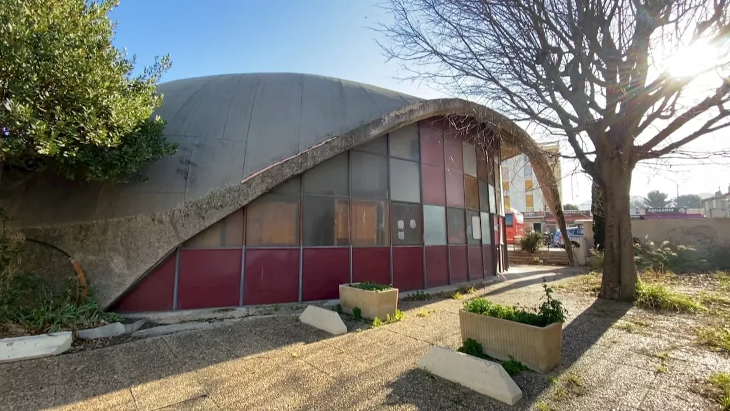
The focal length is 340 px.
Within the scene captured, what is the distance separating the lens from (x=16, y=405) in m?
3.84

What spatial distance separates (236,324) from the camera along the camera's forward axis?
7027 mm

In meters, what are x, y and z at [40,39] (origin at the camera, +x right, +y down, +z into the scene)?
(-4.98, -2.55, 5.15)

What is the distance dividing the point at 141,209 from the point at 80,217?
1.28 meters

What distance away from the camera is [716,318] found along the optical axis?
22.0ft

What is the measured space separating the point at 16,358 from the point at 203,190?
4057mm

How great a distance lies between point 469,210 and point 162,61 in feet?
33.2

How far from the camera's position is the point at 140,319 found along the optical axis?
702 centimetres

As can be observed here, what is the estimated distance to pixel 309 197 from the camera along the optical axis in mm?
8664

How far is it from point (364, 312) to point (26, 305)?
6.39m

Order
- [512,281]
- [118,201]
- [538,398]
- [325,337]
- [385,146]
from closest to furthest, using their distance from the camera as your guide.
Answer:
[538,398] < [325,337] < [118,201] < [385,146] < [512,281]

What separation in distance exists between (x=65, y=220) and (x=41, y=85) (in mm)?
3275

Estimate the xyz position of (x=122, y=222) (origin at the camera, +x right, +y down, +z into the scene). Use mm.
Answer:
(-5248, 376, 7246)

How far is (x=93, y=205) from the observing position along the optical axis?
738 cm

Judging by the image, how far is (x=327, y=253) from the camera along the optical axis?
8.73 m

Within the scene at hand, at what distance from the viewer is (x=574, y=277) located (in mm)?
13203

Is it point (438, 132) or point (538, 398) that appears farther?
point (438, 132)

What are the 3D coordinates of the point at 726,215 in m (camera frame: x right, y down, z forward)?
(32.37, 0.89, 29.97)

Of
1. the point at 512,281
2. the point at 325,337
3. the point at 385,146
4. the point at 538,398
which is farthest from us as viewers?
the point at 512,281

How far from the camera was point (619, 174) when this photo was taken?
8.62 metres

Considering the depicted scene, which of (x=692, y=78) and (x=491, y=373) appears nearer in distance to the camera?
(x=491, y=373)

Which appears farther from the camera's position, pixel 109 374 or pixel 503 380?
pixel 109 374

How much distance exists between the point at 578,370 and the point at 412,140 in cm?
775
